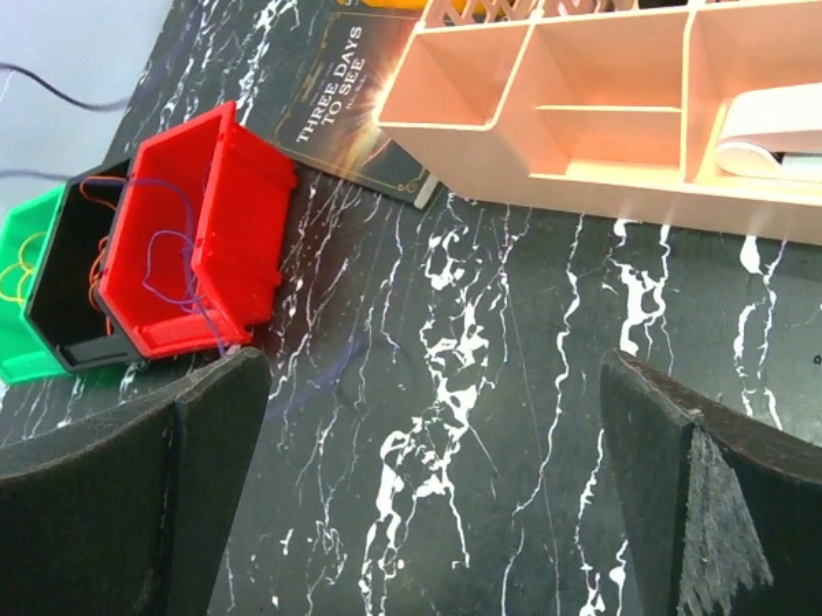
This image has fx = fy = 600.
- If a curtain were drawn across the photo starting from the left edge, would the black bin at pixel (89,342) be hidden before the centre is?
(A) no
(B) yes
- (B)
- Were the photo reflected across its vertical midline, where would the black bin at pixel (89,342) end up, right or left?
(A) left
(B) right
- (B)
